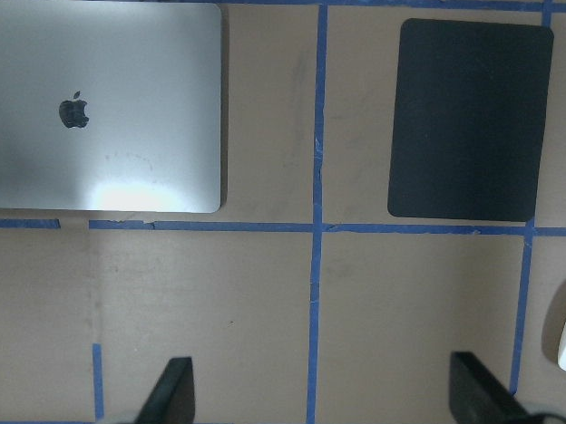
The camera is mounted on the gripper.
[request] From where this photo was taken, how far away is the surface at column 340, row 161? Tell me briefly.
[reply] 0.456 meters or so.
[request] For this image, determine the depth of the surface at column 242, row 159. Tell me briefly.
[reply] 0.455 meters, roughly.
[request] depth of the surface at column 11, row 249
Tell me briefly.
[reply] Approximately 0.467 meters.
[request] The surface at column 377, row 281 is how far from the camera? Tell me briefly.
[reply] About 0.474 meters.
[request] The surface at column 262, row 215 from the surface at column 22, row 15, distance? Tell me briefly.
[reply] Straight line: 0.321 meters.
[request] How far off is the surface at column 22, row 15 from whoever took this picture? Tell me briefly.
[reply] Estimated at 0.430 meters.
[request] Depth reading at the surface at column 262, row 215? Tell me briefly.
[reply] 0.463 meters from the camera.
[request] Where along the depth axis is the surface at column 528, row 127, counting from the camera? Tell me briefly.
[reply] It's about 0.450 meters away.
